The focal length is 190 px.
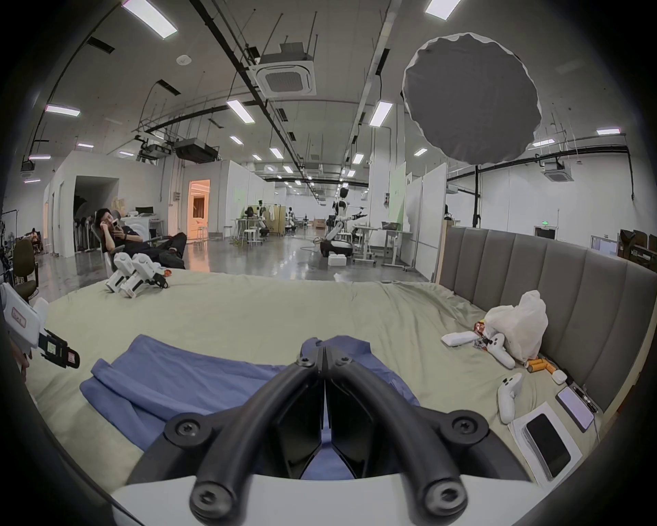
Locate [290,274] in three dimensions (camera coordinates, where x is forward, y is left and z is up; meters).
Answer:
(3.010, 0.610, -0.164)

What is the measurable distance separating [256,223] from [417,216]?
501.8 centimetres

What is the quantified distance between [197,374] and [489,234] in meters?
1.084

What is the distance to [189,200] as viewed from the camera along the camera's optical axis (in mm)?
5825

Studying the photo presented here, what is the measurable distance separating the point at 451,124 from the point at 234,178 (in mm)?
7221

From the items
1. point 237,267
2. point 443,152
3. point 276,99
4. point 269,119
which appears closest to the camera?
point 443,152

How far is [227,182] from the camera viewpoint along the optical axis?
593.8cm

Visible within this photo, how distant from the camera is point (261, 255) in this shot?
13.625 ft

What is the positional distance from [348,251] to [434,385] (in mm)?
3703

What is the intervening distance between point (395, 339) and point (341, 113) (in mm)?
7101

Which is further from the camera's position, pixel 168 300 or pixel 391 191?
pixel 391 191

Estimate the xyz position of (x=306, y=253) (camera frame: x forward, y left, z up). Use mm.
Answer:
(4551, 520, 246)

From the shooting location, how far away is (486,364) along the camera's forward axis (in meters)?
0.358

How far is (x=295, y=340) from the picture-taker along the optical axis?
490 millimetres

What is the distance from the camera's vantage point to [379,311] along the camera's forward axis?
27.05 inches

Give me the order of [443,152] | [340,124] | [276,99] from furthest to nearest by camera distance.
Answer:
[340,124] > [276,99] > [443,152]

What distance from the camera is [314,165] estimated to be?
7284mm

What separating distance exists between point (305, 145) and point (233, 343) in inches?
326.43

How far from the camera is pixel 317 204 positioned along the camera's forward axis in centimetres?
725.8

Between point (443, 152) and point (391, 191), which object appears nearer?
point (443, 152)

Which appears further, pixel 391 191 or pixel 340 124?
pixel 340 124

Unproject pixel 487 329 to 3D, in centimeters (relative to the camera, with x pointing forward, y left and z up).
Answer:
(46.8, -51.1, -21.3)

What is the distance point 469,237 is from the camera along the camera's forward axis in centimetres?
77.6
